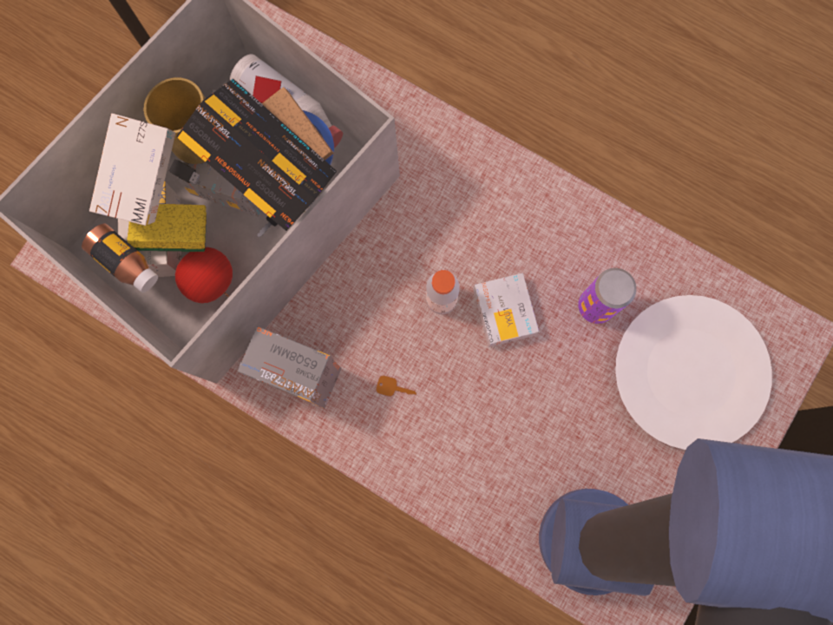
Query: Which is farther away in this picture, the box at (256,153) or the key at (390,386)?
Result: The key
Query: Which is farther away in this picture, the can at (607,295) or point (817,73)?
Result: Point (817,73)
Query: Which is farther away in this picture, point (735,492) or the bottle at (442,292)?
Result: The bottle at (442,292)
Query: Which is farther away in this picture, point (16,133) or point (561,298)?
Result: Point (16,133)
Query: Which is farther away in this picture, point (85,34) or point (632,407)?
Result: Point (85,34)
Query: How much distance separates the camera from point (187,72)?
Result: About 119 cm
Query: need distance the can at (607,295) to point (85,34)
Result: About 149 cm
